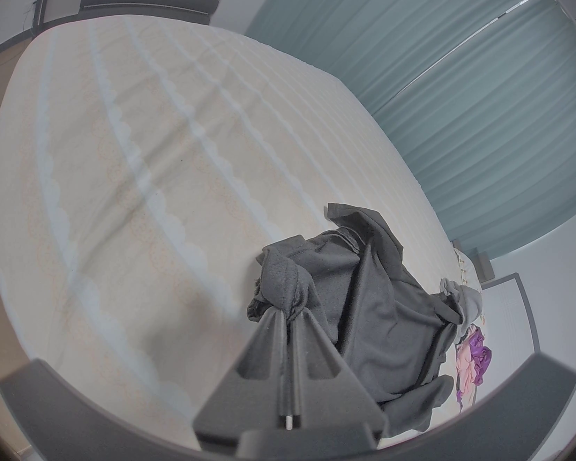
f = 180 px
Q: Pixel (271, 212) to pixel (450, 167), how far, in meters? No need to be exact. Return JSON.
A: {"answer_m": 1.60}
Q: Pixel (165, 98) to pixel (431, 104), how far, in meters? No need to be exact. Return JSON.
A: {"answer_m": 1.59}
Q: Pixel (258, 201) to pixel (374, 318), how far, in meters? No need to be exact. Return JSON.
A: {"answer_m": 0.21}
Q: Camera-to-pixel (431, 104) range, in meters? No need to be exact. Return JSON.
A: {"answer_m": 0.90}
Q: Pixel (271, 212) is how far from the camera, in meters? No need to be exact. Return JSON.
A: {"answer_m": 0.19}
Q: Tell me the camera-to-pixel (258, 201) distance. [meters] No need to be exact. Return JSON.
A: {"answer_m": 0.18}
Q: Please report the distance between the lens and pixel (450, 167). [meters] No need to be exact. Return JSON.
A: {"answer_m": 1.04}
